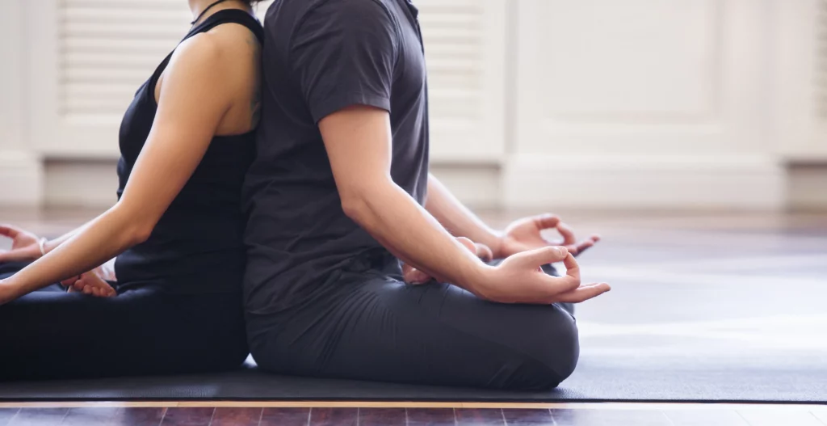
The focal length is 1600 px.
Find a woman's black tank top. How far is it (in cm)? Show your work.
Position in the image: (199, 203)
Edge pixels: (184, 292), (209, 16)
Size in pixels = √((209 - 184)² + (292 - 16)²) = 277 px
Real size ≈ 43.0 cm
Distance = focal length × real size / size in pixels = 1600 × 43.0 / 277 = 248.4 cm
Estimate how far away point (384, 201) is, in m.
2.29
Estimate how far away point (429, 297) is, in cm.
238.9
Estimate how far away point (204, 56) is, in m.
2.38
